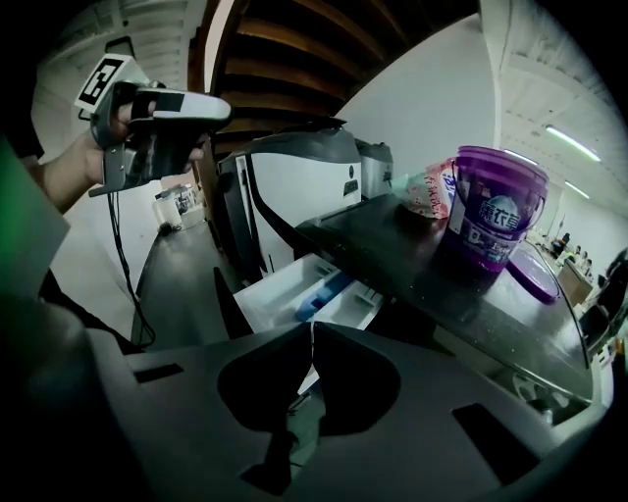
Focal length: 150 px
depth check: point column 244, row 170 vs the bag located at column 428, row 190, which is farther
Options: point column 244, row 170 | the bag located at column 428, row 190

point column 244, row 170

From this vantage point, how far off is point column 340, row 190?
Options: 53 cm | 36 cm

53 cm

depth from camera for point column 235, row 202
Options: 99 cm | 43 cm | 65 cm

65 cm

